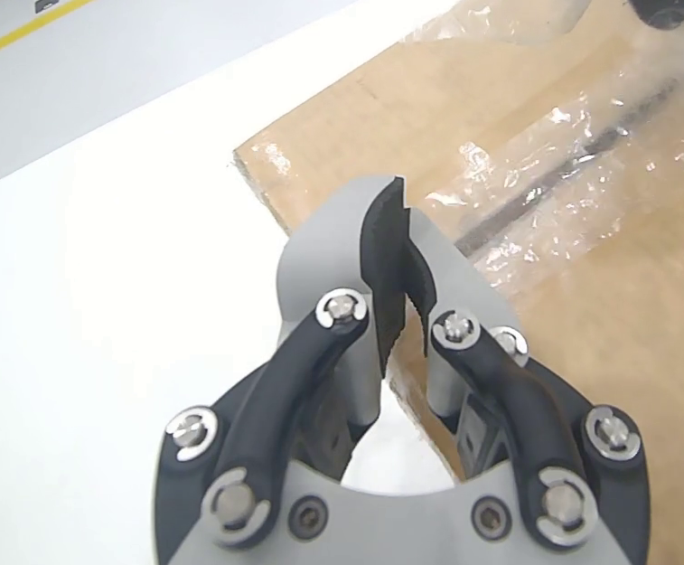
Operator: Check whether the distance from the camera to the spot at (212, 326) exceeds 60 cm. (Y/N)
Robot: N
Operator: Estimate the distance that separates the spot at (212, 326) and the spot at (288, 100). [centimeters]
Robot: The distance is about 23.9 cm.
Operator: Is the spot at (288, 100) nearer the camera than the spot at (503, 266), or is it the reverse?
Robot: The closer one is the spot at (503, 266).
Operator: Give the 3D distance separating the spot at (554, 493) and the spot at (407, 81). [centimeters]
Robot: Estimated: 19.0 cm.
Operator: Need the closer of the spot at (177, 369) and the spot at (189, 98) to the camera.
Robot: The nearer one is the spot at (177, 369).
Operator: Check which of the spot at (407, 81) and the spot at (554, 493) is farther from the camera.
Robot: The spot at (407, 81).
